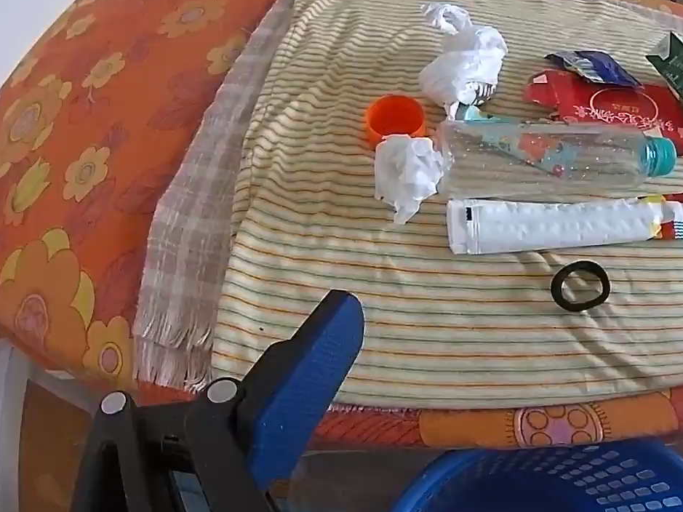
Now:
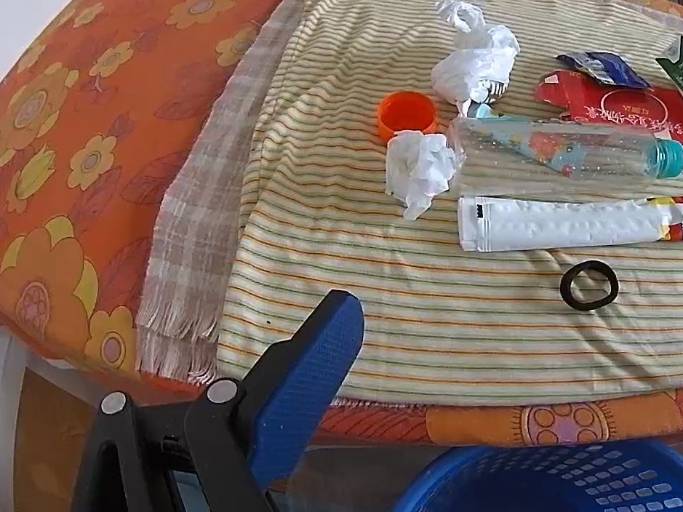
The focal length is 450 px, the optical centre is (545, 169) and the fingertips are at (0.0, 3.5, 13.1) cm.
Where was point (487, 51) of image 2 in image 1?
[474, 52]
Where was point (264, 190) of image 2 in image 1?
[255, 198]
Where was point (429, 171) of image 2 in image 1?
[416, 175]
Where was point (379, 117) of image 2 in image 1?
[367, 122]
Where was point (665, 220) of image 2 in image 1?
[657, 219]
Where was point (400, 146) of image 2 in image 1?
[388, 150]
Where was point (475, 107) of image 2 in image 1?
[463, 109]
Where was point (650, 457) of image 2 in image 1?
[647, 456]
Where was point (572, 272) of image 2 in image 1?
[563, 273]
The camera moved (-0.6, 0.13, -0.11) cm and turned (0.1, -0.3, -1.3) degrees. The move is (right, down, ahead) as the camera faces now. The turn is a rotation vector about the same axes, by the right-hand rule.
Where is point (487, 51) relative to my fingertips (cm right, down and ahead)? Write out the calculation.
Same point in image 1: (474, 52)
Lens distortion: small
Corrected for the turn = (474, 52) rotated by (-0.1, 0.3, 1.3) degrees = (479, 51)
Parallax in x = 479 - 487 = -8 px, too small to triangulate
Estimated depth ≈ 35.3 cm
Right of the camera ≈ -4.7 cm
Down from the camera ≈ -9.6 cm
Offset = (right, down, depth) - fingertips = (-4.7, -9.6, 35.3) - (0.0, 3.5, 13.1) = (-4.7, -13.1, 22.2) cm
Between the fingers? no
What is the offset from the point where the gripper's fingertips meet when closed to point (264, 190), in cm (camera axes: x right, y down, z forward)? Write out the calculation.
Same point in image 1: (255, 198)
Lens distortion: too large to triangulate
Estimated depth ≈ 26.7 cm
Right of the camera ≈ -19.5 cm
Down from the camera ≈ 1.5 cm
Offset = (right, down, depth) - fingertips = (-19.5, 1.5, 26.7) - (0.0, 3.5, 13.1) = (-19.5, -2.0, 13.6) cm
Between the fingers? no
